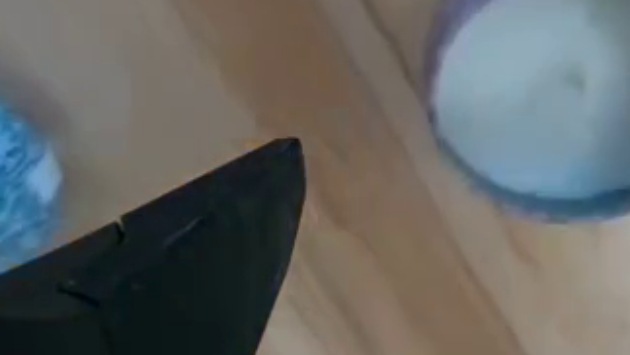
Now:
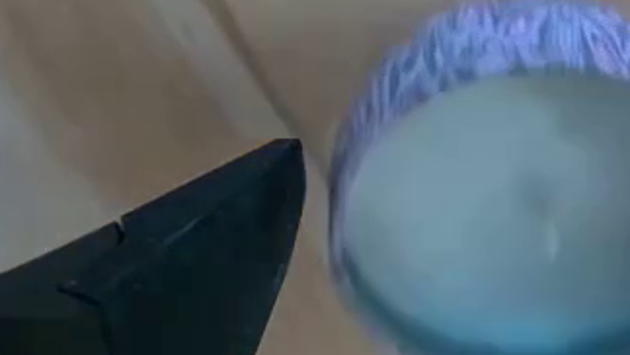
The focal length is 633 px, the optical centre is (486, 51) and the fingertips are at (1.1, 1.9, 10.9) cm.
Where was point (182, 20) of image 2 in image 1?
out of view
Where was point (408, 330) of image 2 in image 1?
[479, 177]
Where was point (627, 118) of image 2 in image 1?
out of view
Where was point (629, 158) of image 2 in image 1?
out of view
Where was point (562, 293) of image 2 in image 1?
[589, 151]
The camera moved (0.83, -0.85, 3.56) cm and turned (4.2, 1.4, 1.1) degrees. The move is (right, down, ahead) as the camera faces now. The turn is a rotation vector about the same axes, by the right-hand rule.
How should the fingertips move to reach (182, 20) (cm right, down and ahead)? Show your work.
Match in image 1: out of view, so can't triangulate
Depth ≈ 11.7 cm
Right of the camera = (x - centre x) × depth / focal length = (182 - 486) × 11.7 / 633 = -5.6 cm
Down from the camera = (y - centre y) × depth / focal length = (20 - 51) × 11.7 / 633 = -0.6 cm
Offset = (right, down, depth) - fingertips = (-5.6, -0.6, 11.7) - (1.1, 1.9, 10.9) = (-6.7, -2.5, 0.8) cm
Would the fingertips close on that exact spot? no
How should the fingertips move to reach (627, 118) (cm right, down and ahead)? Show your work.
Match in image 1: out of view, so can't triangulate
Depth ≈ 8.9 cm
Right of the camera = (x - centre x) × depth / focal length = (627 - 486) × 8.9 / 633 = 2.0 cm
Down from the camera = (y - centre y) × depth / focal length = (118 - 51) × 8.9 / 633 = 0.9 cm
Offset = (right, down, depth) - fingertips = (2.0, 0.9, 8.9) - (1.1, 1.9, 10.9) = (0.9, -1.0, -2.0) cm
Would the fingertips close on that exact spot? maybe
